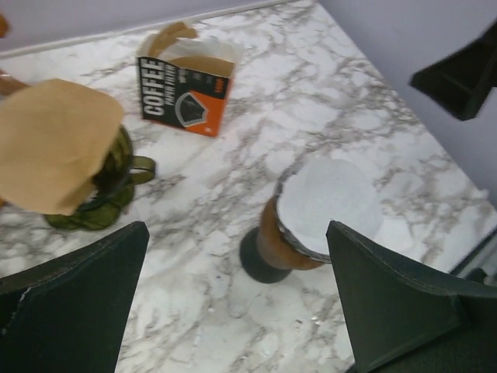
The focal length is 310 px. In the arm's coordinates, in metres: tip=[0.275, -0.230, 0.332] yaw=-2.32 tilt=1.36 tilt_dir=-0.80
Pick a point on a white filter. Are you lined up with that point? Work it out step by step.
White filter: pixel (330, 189)
Where the gripper would land if it went straight down: (187, 304)
Offset right in the image ≈ 0.112 m
Offset up in the image ≈ 0.085 m
Image right, in the arm's axes = (cos(yaw), sin(yaw)) = (cos(-2.32), sin(-2.32)) = (-0.681, -0.732)
Image up, in the arm's axes = (-sin(yaw), cos(yaw)) = (0.732, -0.681)
Move = offset right × image right + offset up × image up = 0.112 × (-0.681, -0.732) + 0.085 × (0.732, -0.681) = (-0.014, -0.140) m
Goal = tip + move = (0.275, -0.230) + (-0.014, -0.140) = (0.261, -0.370) m
Distance to move = √((-0.014)² + (-0.140)²) = 0.141 m
Lined up (within 0.02 m)? 0.141 ≥ 0.02, so no
